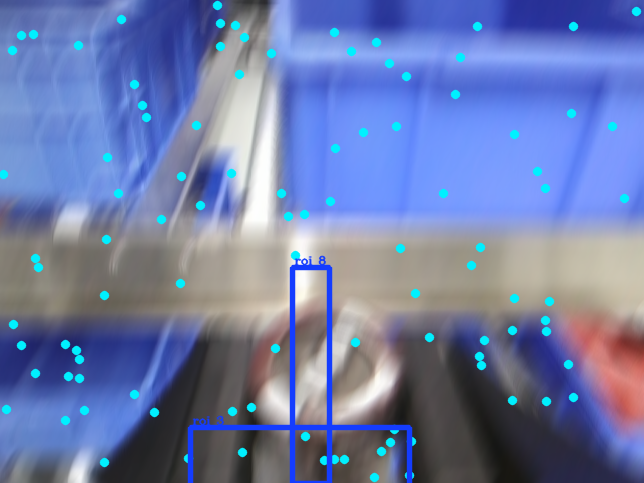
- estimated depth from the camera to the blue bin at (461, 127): 0.393 metres
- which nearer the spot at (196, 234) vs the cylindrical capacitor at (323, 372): the cylindrical capacitor at (323, 372)
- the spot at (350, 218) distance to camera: 0.435 metres
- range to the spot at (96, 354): 0.955 metres
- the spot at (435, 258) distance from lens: 0.453 metres
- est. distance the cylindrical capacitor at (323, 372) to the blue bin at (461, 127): 0.336 metres
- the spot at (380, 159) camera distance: 0.403 metres
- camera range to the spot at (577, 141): 0.387 metres
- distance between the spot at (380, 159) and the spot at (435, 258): 0.108 metres
